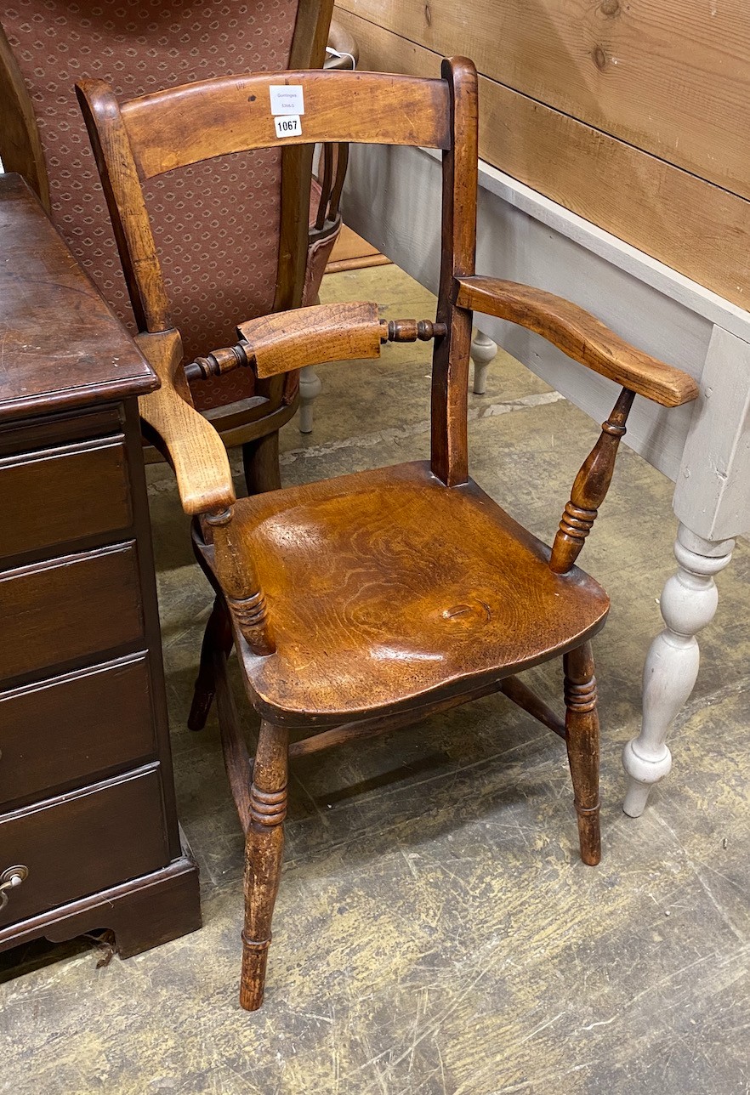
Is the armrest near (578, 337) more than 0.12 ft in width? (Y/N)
Y
